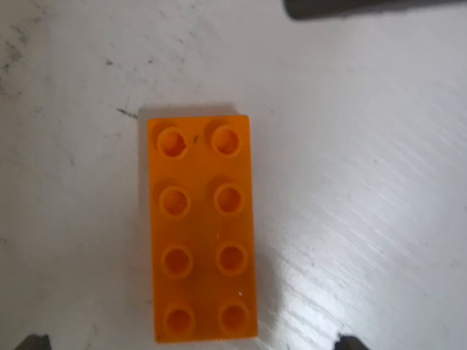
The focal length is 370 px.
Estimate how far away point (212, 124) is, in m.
0.107
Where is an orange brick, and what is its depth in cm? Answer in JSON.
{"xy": [200, 148], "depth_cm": 10.7}
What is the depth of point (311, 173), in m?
0.119
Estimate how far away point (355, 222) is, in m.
0.120
